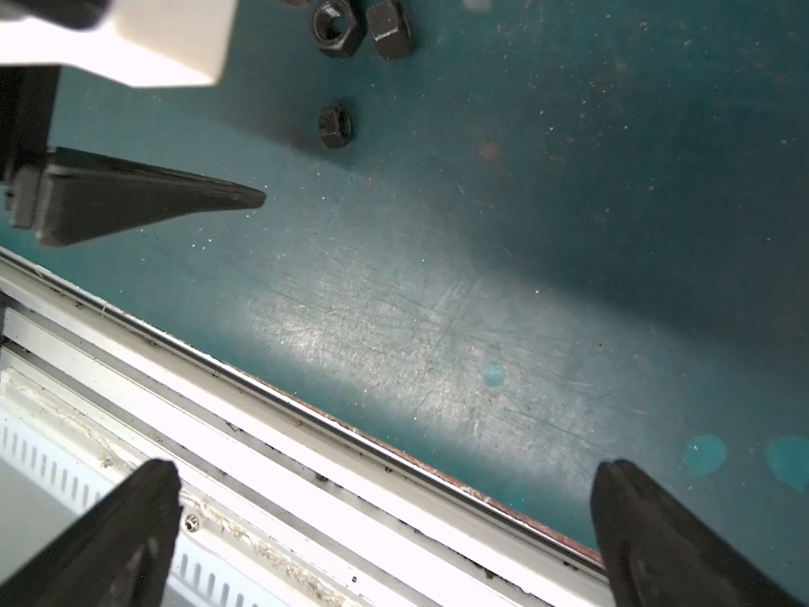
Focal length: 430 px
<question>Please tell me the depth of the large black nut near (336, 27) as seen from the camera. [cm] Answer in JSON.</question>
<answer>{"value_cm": 21.9}</answer>
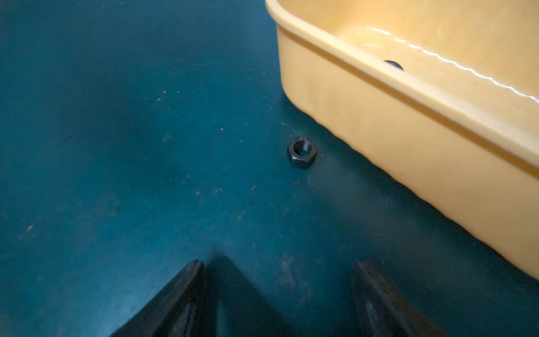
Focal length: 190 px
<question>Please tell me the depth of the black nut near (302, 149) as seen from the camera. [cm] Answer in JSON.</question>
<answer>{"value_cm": 14.0}</answer>
